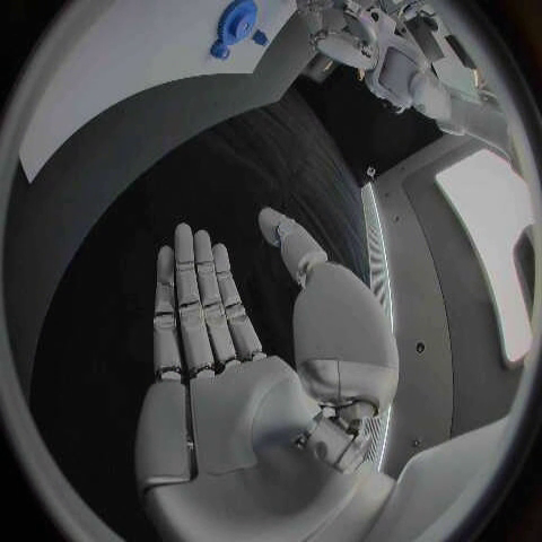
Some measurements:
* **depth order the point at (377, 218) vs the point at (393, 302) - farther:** The point at (377, 218).
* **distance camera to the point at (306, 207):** 3 ft.
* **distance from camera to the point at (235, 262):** 2 ft.
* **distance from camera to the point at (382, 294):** 5 ft.
